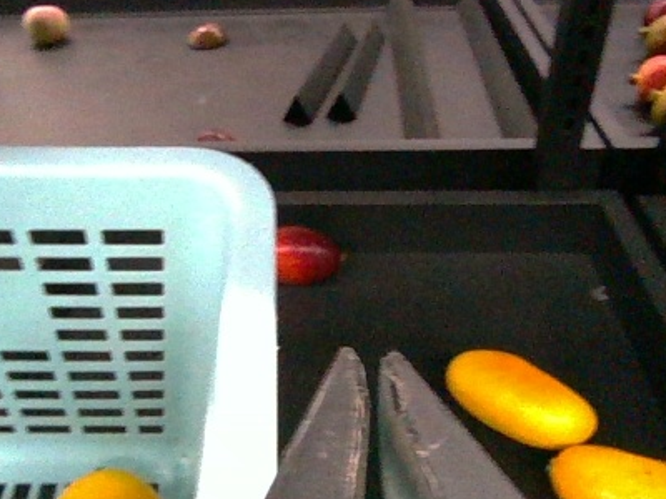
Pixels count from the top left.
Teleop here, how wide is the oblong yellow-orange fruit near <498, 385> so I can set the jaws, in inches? Best guess: 2.5 in.
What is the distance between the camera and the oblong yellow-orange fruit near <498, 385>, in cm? It's roughly 55.1 cm from the lens.
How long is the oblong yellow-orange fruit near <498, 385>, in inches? Roughly 4.7 in at its longest.
